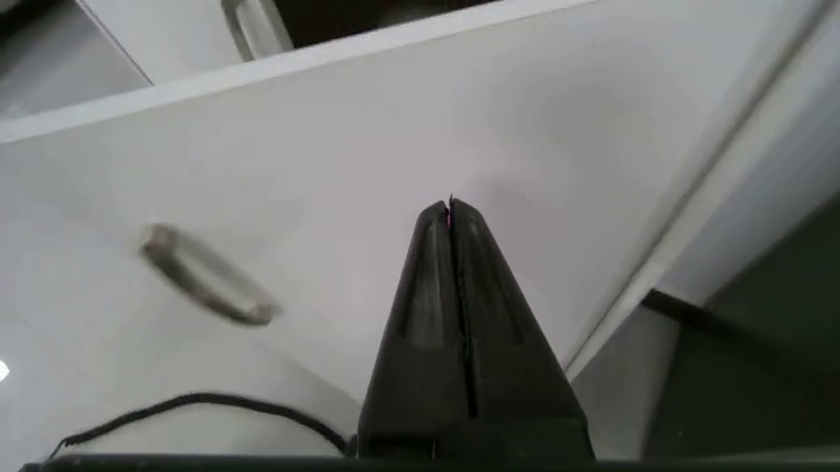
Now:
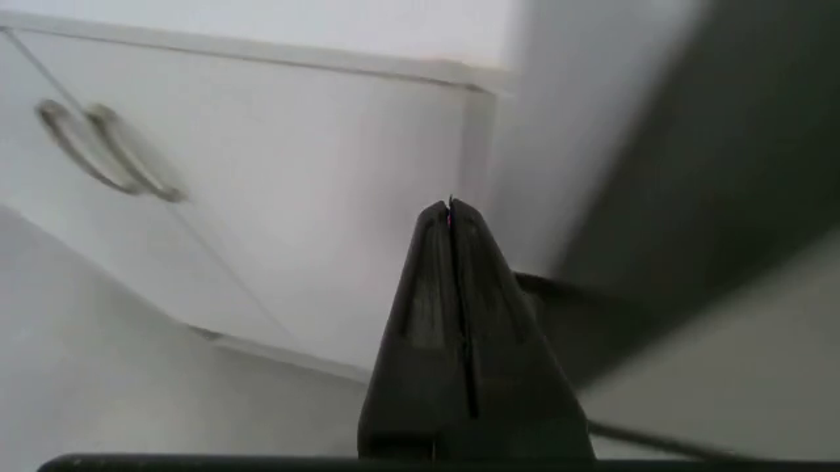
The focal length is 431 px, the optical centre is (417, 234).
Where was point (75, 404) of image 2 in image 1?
[208, 317]
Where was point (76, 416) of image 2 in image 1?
[207, 328]
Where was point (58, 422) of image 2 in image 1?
[193, 329]
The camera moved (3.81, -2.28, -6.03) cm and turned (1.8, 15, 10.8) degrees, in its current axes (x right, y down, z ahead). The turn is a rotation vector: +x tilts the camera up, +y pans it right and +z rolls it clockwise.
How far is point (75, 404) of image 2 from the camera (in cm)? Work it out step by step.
Match in image 1: (208, 317)
Lens distortion: small
Corrected for the turn = (208, 317) rotated by (-1.8, -15, -10.8) degrees = (68, 405)
Shift in x = 68 - 75 = -7 px, too small to triangulate
Estimated depth ≈ 81.0 cm
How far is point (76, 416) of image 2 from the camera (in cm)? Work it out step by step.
Match in image 1: (207, 328)
Lens distortion: small
Corrected for the turn = (207, 328) rotated by (-1.8, -15, -10.8) degrees = (70, 418)
Shift in x = 70 - 76 = -6 px, too small to triangulate
Estimated depth ≈ 79.8 cm
